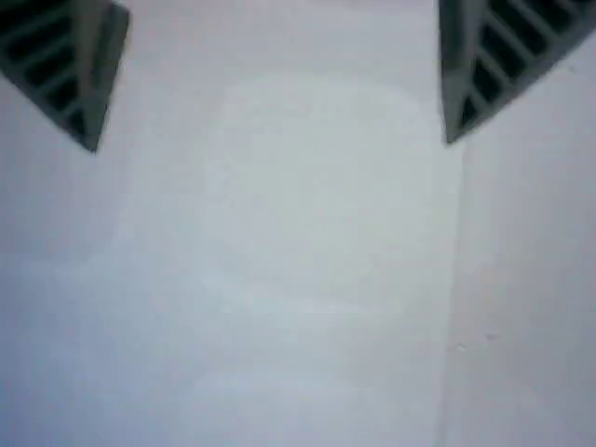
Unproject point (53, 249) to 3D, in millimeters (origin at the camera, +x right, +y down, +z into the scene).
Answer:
(-112, 15, 202)

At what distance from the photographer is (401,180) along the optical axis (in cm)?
20.6

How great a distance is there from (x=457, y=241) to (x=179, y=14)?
0.562ft

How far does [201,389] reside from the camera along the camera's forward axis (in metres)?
0.210

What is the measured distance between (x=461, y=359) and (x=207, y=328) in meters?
0.128

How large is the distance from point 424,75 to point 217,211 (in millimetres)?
118

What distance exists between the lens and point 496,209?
20.9 cm

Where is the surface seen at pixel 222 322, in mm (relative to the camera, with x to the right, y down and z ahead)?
(-32, 51, 208)

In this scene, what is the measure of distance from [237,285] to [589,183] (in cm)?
18.1

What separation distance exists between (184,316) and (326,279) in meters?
0.071

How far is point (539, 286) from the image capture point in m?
0.212

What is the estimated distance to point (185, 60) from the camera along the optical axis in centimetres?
19.9

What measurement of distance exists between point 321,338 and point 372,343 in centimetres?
2.5

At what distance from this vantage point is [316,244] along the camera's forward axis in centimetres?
20.7

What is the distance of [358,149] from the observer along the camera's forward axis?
8.06 inches

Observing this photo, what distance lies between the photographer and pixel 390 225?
0.681 ft

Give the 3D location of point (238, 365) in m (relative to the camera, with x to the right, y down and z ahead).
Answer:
(-0.024, 0.073, 0.210)

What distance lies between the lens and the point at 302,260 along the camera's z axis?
0.679 ft
